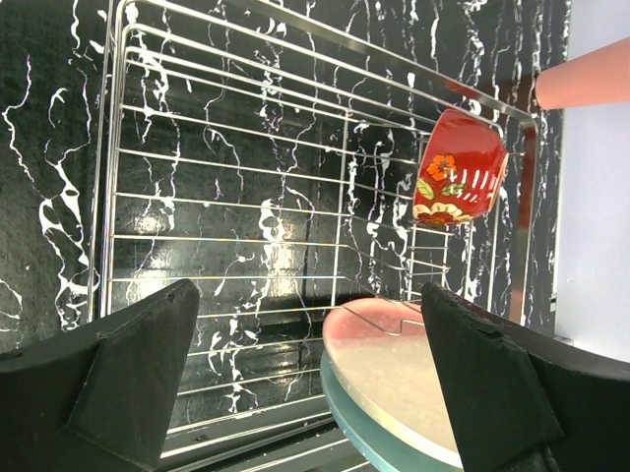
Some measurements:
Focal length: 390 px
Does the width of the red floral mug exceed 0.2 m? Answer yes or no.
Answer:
No.
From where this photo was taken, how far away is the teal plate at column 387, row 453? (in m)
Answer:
0.251 m.
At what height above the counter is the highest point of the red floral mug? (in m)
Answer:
0.126 m.
